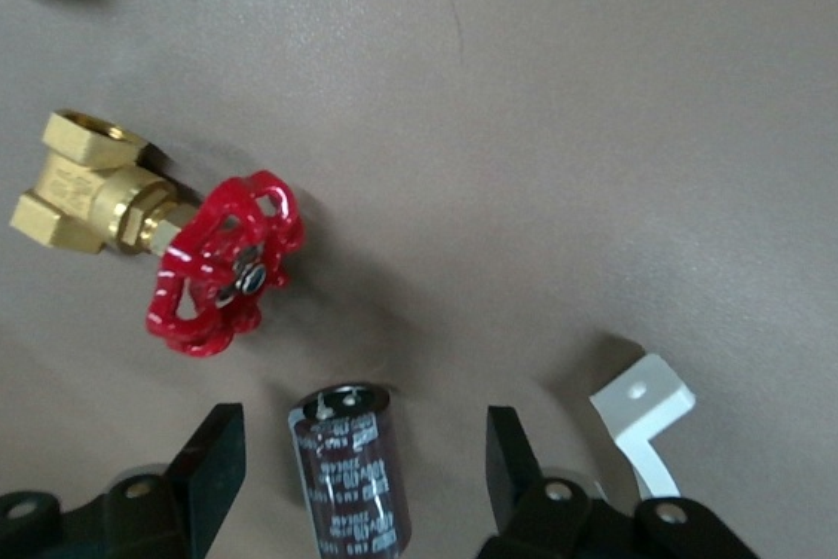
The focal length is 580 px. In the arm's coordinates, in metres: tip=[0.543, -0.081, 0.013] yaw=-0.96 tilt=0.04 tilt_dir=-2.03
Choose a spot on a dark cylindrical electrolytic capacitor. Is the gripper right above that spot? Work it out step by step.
Dark cylindrical electrolytic capacitor: at (352, 476)
Spot straight below the gripper: (363, 450)
Offset right in the picture ≈ -0.003 m
Offset up in the picture ≈ -0.003 m
Picture right, in the arm's axes = (cos(yaw), sin(yaw)) = (cos(-0.96), sin(-0.96)) = (0.574, -0.819)
Picture up, in the arm's axes = (-sin(yaw), cos(yaw)) = (0.819, 0.574)
Move = offset right × picture right + offset up × picture up = -0.003 × (0.574, -0.819) + (-0.003) × (0.819, 0.574) = (-0.004, 0.001) m
New position = tip + move = (0.543, -0.081) + (-0.004, 0.001) = (0.539, -0.080) m
Distance to move = √((-0.004)² + 0.001²) = 0.004 m
Lined up (within 0.02 m)? 0.004 < 0.02, so yes
